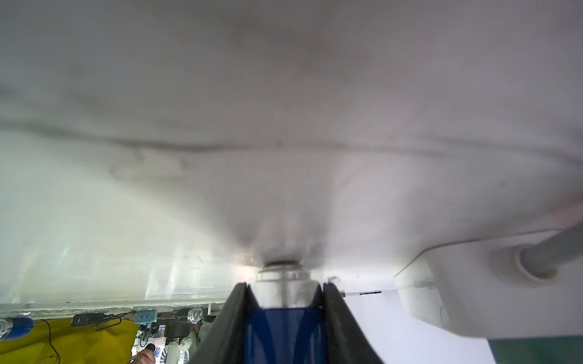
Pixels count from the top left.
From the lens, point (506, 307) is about 7 cm away.
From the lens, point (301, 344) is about 6 cm away.
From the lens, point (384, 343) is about 64 cm away.
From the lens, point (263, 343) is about 6 cm away.
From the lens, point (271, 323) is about 7 cm away.
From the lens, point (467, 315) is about 8 cm away.
